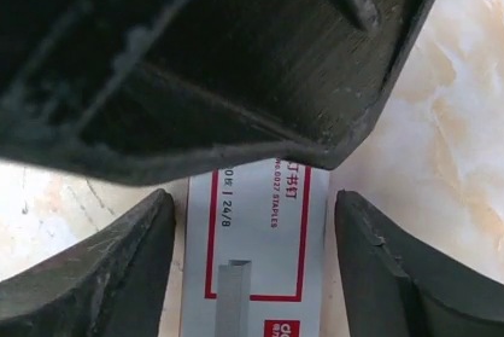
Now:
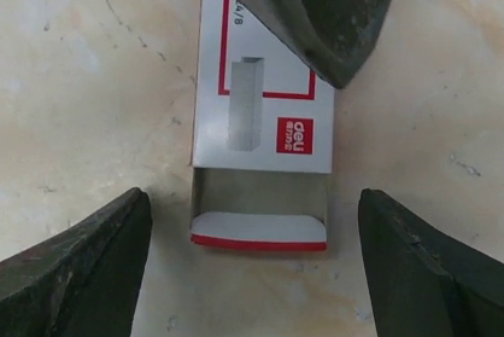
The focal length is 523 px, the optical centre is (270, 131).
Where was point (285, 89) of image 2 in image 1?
[272, 292]
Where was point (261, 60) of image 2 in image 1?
[248, 264]
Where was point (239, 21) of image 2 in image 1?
[226, 223]
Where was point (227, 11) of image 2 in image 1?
[214, 213]
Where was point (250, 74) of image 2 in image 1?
[237, 277]
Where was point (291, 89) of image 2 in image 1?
[278, 292]
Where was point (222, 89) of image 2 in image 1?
[208, 293]
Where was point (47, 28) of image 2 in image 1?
[26, 211]
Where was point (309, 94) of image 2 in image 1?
[296, 296]
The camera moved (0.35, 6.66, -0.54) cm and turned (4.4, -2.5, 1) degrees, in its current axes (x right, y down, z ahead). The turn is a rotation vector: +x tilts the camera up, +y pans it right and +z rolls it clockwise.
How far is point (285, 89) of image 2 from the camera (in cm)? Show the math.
Match in image 1: (272, 292)
Lens distortion: small
Corrected for the turn = (272, 292) rotated by (-4.4, 2.5, -1) degrees = (298, 337)
Parallax in y = 337 - 89 = 248 px
Pixels from centre = 337 - 131 = 206 px
Depth = (focal length × move down - pixels from centre × move ahead) / parallax = (523 × 6.66 - 206 × (-0.54)) / 248 = (3483.18 - (-111.24)) / 248 = 3594.42 / 248 = 14.5 cm
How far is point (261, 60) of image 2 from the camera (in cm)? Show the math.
Match in image 1: (248, 264)
Lens distortion: small
Corrected for the turn = (248, 264) rotated by (-4.4, 2.5, -1) degrees = (273, 308)
Parallax in y = 308 - 60 = 248 px
Pixels from centre = 308 - 131 = 177 px
Depth = (focal length × move down - pixels from centre × move ahead) / parallax = (523 × 6.66 - 177 × (-0.54)) / 248 = (3483.18 - (-95.58)) / 248 = 3578.76 / 248 = 14.4 cm
